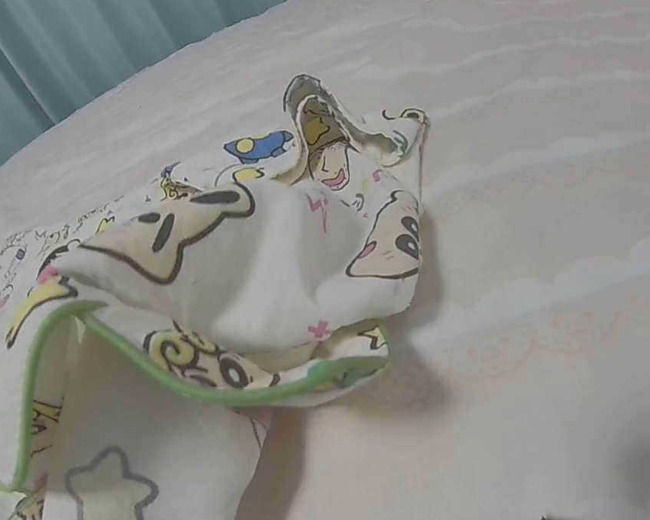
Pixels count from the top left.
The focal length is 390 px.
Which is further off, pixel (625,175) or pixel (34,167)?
pixel (34,167)

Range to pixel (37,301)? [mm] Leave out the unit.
78

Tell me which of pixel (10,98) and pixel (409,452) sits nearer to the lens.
pixel (409,452)

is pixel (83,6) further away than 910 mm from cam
Yep.

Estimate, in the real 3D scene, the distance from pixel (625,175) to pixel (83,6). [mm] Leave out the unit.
1685

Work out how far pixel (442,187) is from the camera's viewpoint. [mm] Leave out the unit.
181

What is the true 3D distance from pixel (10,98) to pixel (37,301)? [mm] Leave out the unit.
1898

